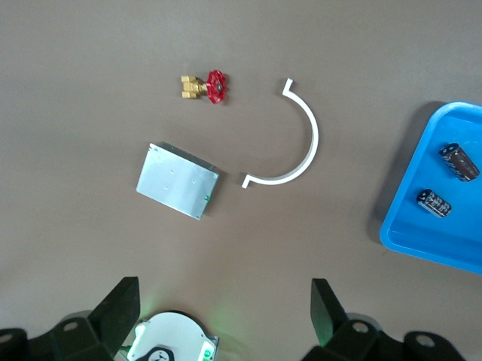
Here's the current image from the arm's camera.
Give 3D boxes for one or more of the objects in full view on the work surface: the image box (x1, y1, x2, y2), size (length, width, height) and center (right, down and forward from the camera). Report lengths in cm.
- brass valve: [181, 70, 227, 104], [7.5, 4.8, 4.8], [-6.1, -15.5, 47.6] cm

